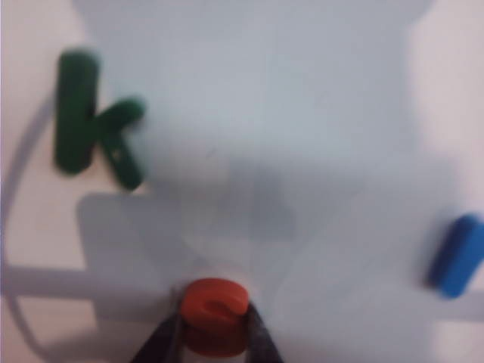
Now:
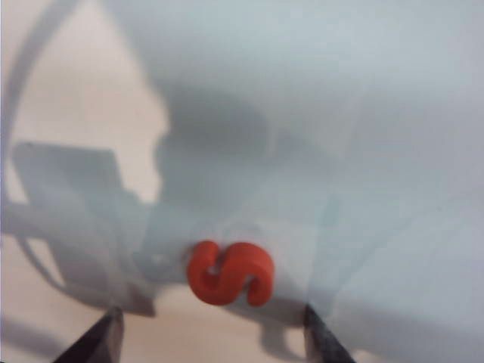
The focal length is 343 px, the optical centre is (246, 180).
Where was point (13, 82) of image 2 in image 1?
out of view
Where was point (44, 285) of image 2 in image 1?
out of view
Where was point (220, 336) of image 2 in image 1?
out of view
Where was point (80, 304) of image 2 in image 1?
out of view
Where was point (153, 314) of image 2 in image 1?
out of view
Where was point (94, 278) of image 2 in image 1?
out of view
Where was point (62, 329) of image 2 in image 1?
out of view
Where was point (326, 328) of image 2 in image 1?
on the gripper
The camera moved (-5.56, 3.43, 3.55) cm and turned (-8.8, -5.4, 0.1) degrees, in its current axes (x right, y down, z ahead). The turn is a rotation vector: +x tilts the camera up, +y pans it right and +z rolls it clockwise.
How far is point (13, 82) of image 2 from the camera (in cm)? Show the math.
Match in image 1: out of view, so can't triangulate
Depth ≈ 7.5 cm
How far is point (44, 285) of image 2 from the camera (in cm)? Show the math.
Match in image 1: out of view, so can't triangulate
Depth ≈ 11.3 cm
